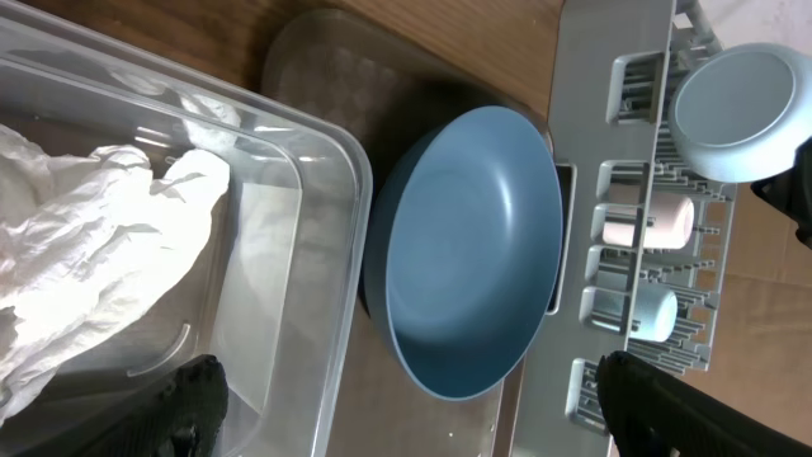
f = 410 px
Work out how far the gripper fingertips are from the blue plate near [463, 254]. (Unit: cm) Number only. 24.8
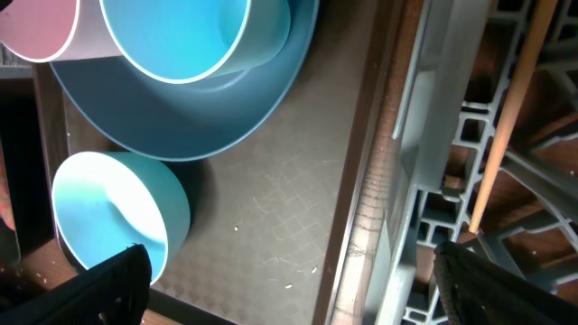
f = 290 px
Work out how far the gripper fingertips are from the blue plate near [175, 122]. (Unit: cm) Number only. 16.5
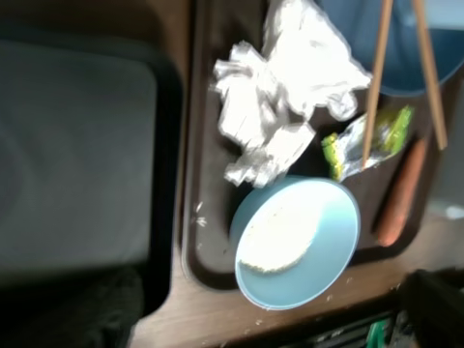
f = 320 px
Work out how far the gripper fingertips are from the brown serving tray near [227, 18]. (Unit: cm) Number only. 19.9
